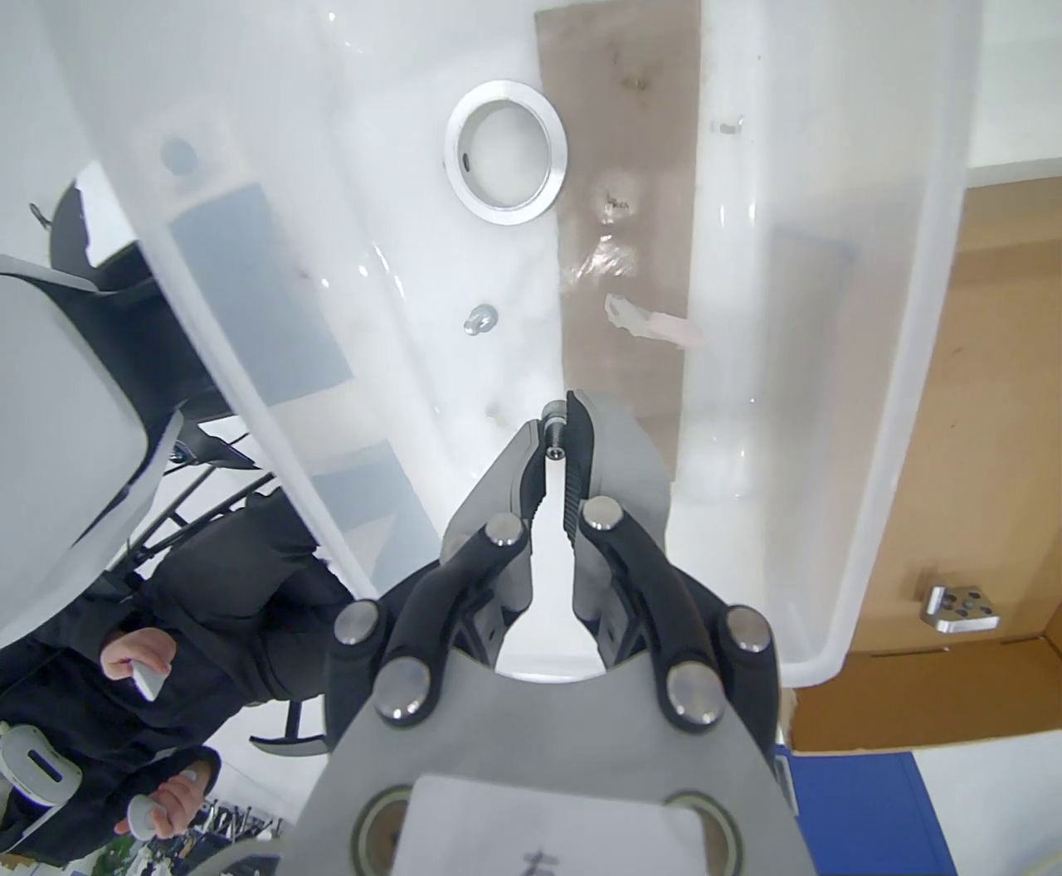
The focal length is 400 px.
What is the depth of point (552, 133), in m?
0.148
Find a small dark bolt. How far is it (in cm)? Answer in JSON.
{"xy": [555, 432], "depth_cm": 12.5}
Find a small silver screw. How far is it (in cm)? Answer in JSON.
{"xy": [480, 319], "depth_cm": 19.6}
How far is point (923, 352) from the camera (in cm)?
8.9
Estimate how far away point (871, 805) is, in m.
0.694
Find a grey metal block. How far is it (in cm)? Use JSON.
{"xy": [959, 610], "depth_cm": 23.1}
